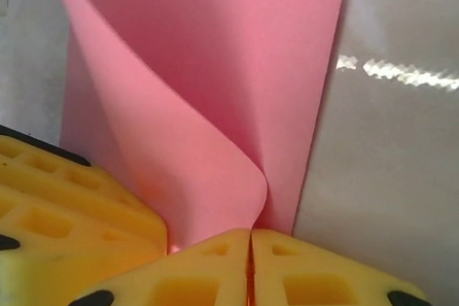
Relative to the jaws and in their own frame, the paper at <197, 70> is 1.4 cm left, 3.5 cm up and 2.1 cm forward.
